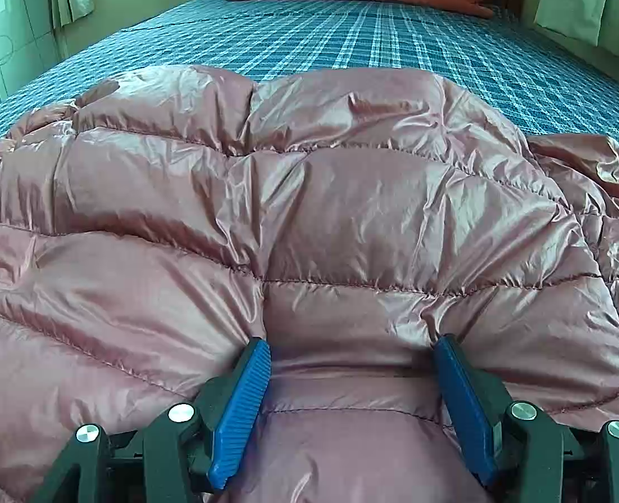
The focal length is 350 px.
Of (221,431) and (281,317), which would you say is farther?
(281,317)

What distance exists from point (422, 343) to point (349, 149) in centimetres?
9.2

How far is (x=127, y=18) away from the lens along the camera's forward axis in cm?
159.3

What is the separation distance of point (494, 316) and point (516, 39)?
0.976 meters

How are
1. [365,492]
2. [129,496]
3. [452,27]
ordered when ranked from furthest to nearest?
1. [452,27]
2. [365,492]
3. [129,496]

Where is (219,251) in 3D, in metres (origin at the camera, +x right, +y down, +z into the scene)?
(-0.037, 0.000, 0.139)

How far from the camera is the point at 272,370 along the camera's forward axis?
0.125 meters

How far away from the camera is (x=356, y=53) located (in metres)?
0.400

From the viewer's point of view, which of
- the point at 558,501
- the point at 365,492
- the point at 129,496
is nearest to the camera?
the point at 558,501

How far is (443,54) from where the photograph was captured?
42.6 centimetres

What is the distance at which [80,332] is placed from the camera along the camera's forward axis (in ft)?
0.368

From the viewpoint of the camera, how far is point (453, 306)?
0.124m

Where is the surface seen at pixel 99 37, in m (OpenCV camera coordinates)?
(-1.475, -1.425, 1.677)

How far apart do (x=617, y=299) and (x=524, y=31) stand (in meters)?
1.319

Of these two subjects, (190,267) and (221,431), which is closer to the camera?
(221,431)

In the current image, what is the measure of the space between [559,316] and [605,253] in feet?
0.202

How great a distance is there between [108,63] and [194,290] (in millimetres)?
569

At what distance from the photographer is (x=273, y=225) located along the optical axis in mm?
142

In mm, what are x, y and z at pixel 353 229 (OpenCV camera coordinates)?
(17, -9, 134)

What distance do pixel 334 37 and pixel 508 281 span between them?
48.5cm

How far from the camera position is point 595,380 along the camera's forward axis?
0.091m

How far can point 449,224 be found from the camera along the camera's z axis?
134 mm

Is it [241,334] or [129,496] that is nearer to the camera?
[129,496]
